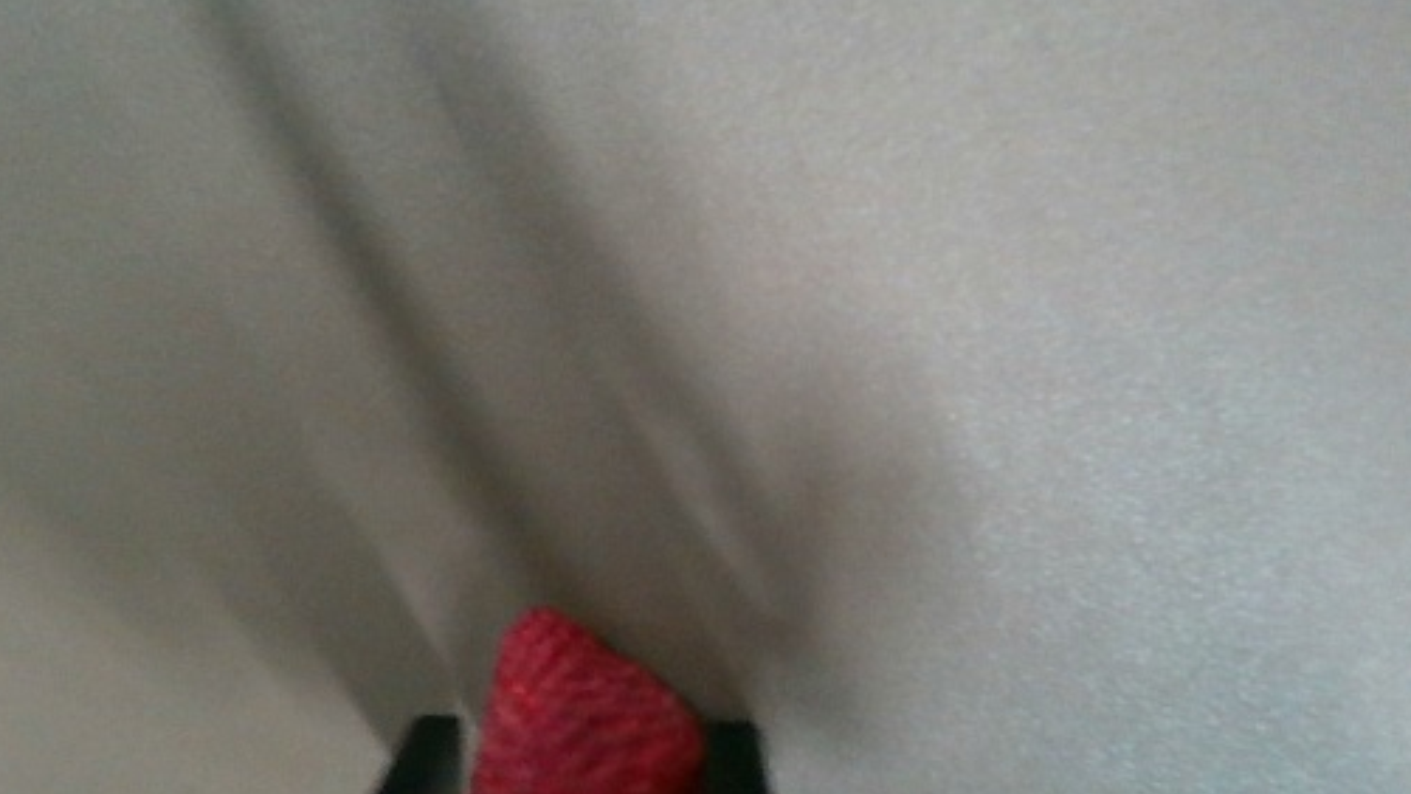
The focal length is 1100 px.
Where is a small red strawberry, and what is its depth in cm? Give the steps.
Pixel: (578, 725)
Opposite edges: (477, 747), (703, 775)
Span in pixels = √((703 − 477)² + (775 − 747)²) = 228 px
Actual span ≈ 2.9 cm
Distance = focal length × actual span ÷ span in pixels = 1100 × 2.9 ÷ 228 = 14.0 cm
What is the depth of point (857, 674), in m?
0.15
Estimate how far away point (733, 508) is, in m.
0.14
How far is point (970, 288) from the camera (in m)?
0.13
